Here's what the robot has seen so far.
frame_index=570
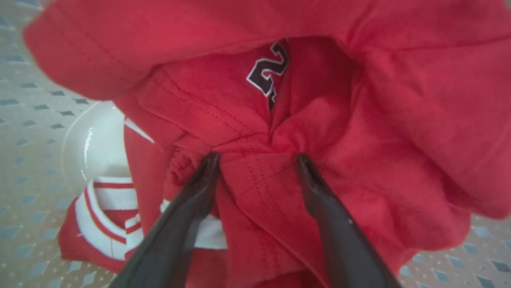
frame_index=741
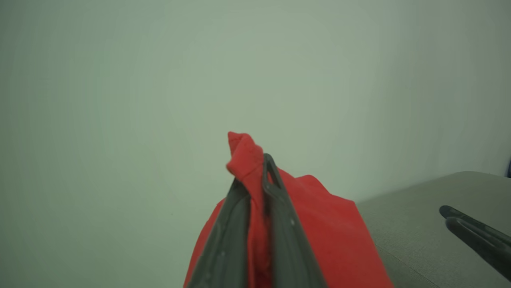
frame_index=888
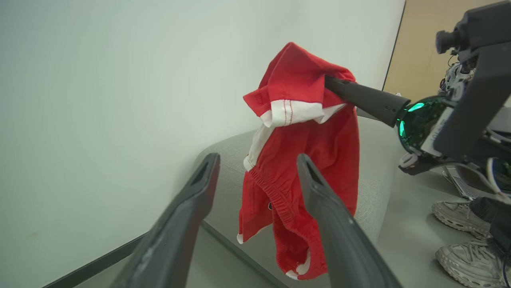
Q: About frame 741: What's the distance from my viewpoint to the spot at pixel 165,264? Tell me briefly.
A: Close to 528 millimeters.
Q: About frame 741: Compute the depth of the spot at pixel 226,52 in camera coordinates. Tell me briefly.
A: It's about 465 millimeters away.
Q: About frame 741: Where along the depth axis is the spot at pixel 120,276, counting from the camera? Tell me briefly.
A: The spot at pixel 120,276 sits about 485 millimeters away.
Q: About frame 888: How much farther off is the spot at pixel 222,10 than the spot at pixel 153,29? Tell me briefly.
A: My estimate is 109 millimeters.
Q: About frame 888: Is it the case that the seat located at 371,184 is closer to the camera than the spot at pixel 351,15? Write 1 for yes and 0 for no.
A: 1
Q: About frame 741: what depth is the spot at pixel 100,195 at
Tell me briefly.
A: Roughly 434 millimeters.
